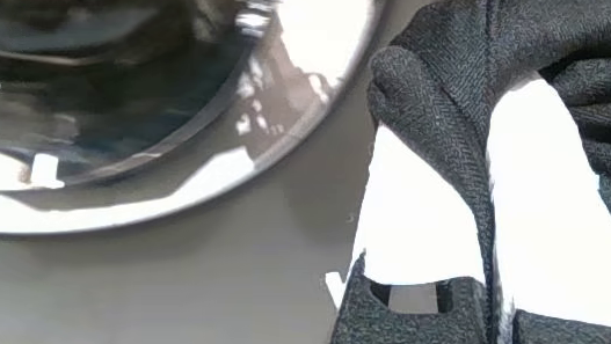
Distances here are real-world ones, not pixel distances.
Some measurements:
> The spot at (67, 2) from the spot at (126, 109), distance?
0.091 metres.
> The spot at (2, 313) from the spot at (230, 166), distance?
0.306 metres.
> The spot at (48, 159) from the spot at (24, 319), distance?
0.236 metres.
